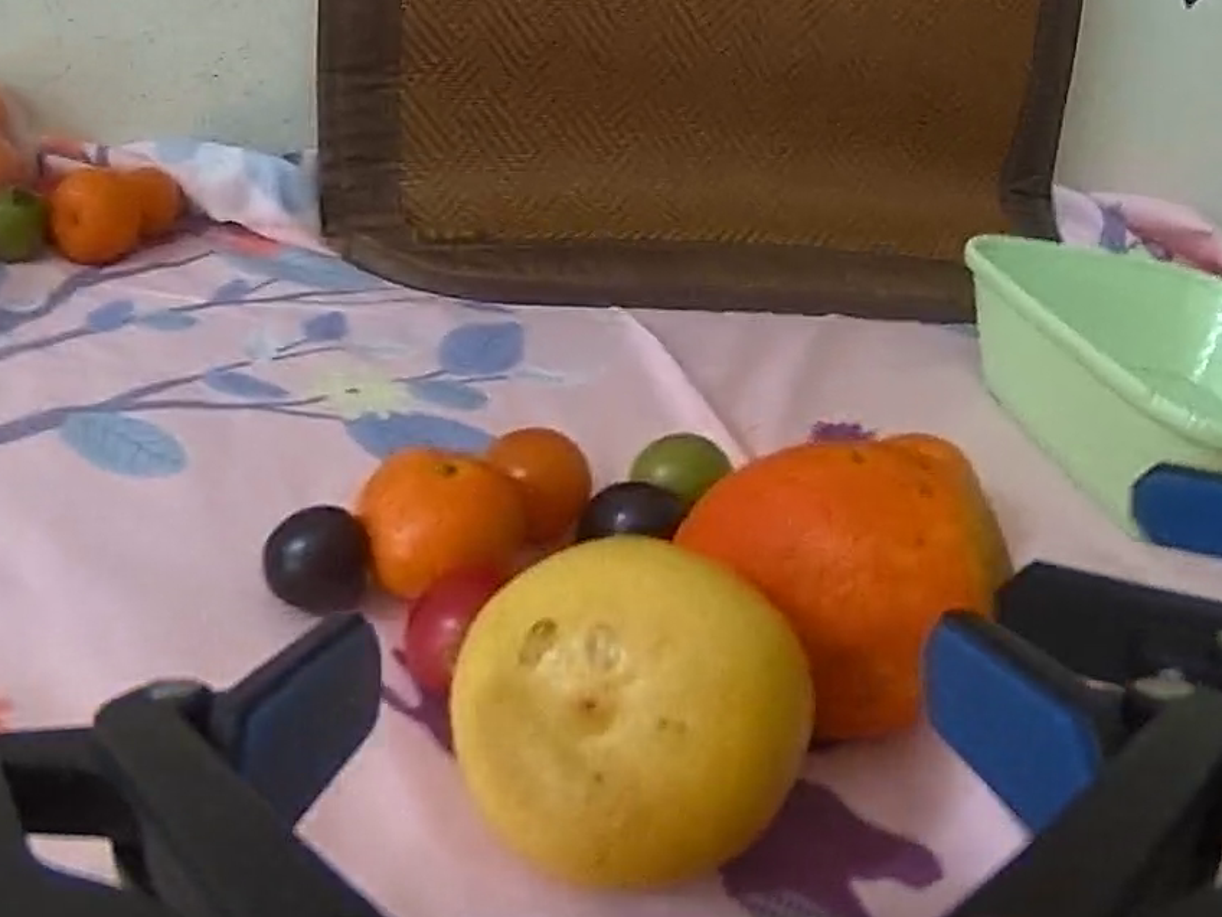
To grab the pink floral cloth at (5, 485), should the gripper move toward the left or right side of the image?
left
Is the horizontal gap from the pale green tray at (1085, 355) to the right edge bigger than half the image width?
no
If the image were flipped top to bottom before planning, on which side, left or right, would the pale green tray at (1085, 355) appear?
right
